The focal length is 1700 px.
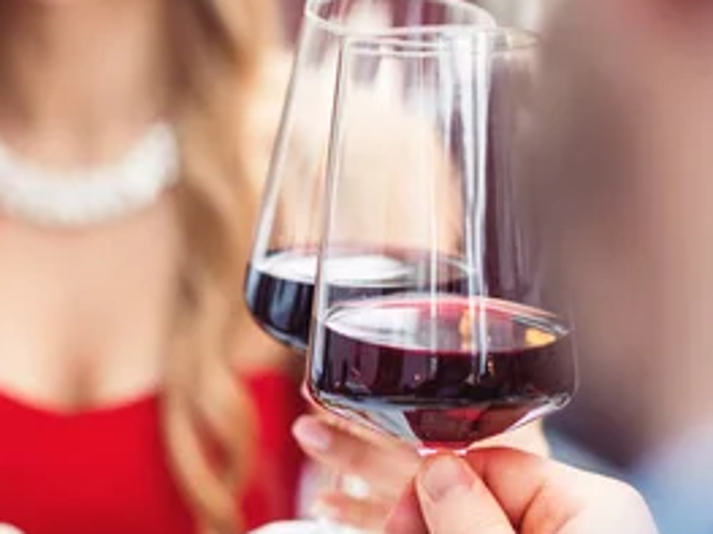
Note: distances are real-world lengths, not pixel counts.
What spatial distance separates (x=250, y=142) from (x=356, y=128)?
84cm

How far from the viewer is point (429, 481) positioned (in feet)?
2.51

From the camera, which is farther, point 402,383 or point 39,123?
point 39,123

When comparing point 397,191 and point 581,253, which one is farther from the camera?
point 397,191

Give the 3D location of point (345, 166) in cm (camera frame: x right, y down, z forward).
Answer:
(-1, -5, 78)

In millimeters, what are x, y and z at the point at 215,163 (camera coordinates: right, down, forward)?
(-130, -95, 1569)

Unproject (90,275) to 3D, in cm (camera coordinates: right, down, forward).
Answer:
(-25, 1, 158)

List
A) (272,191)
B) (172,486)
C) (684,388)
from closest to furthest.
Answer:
(684,388) < (272,191) < (172,486)

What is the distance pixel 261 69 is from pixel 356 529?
2.15ft

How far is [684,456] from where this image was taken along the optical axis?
1.03 ft

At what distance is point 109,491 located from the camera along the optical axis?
1.49 meters

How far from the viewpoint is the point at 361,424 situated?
0.81 meters

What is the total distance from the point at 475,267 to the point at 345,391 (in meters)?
0.08

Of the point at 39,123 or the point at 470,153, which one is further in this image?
the point at 39,123

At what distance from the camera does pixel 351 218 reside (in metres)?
0.83

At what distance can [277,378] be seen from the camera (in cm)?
156

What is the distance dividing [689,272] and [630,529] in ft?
1.27

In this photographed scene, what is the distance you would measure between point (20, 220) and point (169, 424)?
0.85 ft

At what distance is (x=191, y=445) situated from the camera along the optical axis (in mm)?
1480

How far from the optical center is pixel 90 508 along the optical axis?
4.90ft

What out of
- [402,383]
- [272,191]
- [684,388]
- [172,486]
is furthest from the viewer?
[172,486]

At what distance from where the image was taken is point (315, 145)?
96 cm

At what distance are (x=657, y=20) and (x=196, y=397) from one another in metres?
1.24
